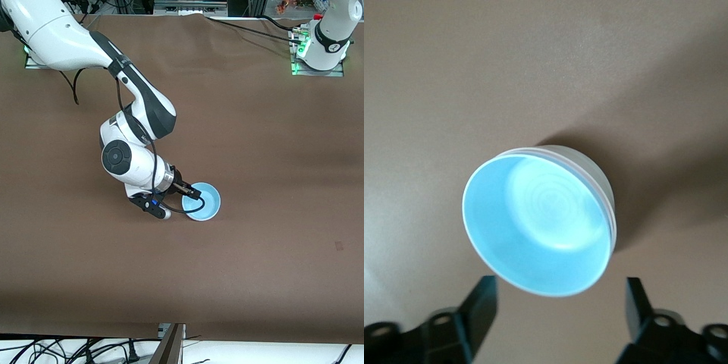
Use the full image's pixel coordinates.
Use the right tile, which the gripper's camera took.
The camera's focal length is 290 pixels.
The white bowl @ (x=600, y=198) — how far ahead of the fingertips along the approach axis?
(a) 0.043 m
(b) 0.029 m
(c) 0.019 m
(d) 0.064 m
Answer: (a) 0.043 m
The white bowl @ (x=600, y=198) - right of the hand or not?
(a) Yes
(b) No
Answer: (a) Yes
